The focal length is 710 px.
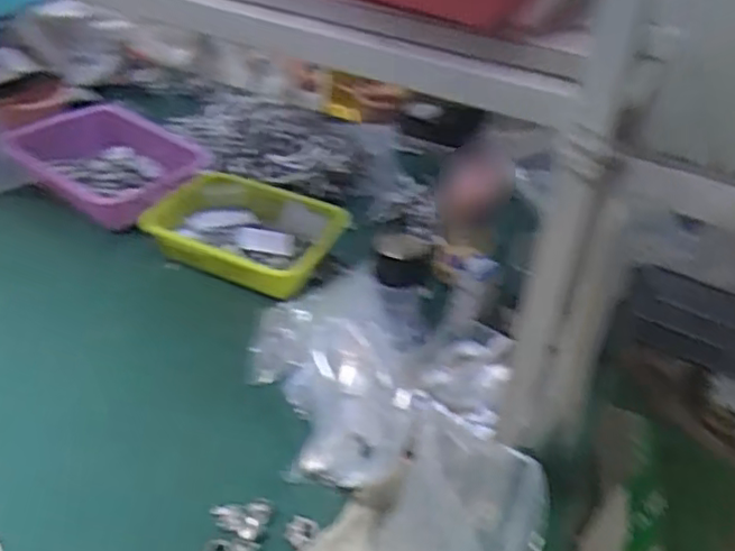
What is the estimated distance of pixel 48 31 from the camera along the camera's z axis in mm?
1366

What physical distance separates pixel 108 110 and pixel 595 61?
0.98m

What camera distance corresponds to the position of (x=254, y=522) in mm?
722

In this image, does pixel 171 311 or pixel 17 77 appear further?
pixel 17 77

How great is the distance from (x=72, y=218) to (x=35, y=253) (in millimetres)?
79

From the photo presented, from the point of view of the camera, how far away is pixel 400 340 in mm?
897

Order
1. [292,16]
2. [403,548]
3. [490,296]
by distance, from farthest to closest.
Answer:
[490,296] > [403,548] > [292,16]

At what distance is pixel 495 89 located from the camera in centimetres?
56.4

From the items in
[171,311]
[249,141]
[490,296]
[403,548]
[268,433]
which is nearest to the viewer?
[403,548]

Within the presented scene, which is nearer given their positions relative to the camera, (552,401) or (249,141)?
(552,401)

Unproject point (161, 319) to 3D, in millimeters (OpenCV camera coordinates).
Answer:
(-304, 64, 1054)

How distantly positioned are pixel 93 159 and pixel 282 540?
793 mm

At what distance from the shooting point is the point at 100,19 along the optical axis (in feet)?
4.59

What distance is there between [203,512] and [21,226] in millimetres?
625

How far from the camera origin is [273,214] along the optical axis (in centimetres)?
110.9

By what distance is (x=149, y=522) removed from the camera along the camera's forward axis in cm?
75.6

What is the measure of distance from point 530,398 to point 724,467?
1.25m

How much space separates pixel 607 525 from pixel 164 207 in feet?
2.65

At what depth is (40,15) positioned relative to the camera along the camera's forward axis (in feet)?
4.53

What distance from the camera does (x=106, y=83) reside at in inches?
56.76

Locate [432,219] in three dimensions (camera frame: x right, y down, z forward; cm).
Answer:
(10.6, -9.1, 113.8)

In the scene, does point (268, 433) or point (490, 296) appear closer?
point (268, 433)

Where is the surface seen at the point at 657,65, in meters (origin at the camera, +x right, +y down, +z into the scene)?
(0.290, -0.210, 0.692)
